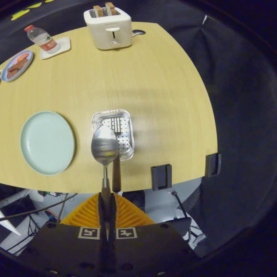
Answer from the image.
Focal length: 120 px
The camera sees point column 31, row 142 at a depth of 283 millimetres.
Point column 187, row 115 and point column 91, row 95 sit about 293 millimetres from each other.
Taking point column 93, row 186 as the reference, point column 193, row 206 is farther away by 792 millimetres.
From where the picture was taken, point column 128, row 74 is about 329 millimetres away.
